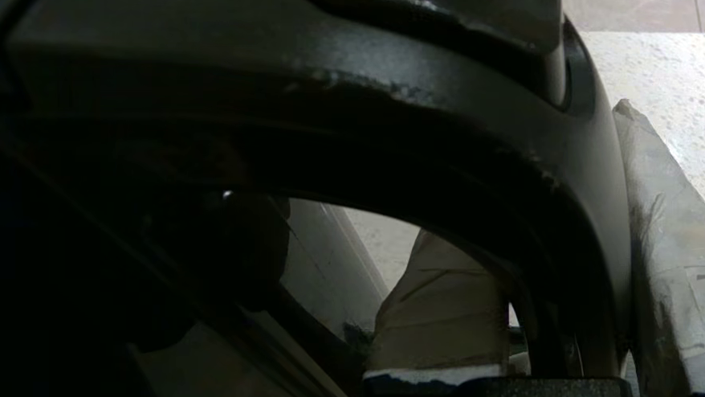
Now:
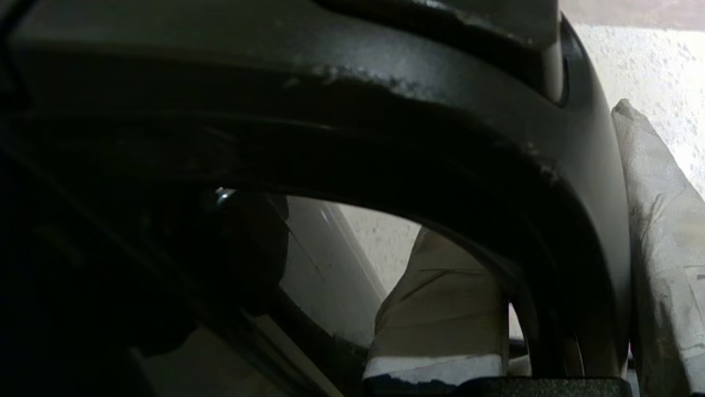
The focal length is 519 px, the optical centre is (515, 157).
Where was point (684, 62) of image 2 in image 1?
[657, 62]
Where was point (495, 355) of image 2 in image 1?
on the gripper
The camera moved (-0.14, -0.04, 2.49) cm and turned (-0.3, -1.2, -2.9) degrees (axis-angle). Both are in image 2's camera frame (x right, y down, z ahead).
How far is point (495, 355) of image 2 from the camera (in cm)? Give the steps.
In image 1: it moves with the camera, so can't triangulate
Depth ≈ 7.3 cm
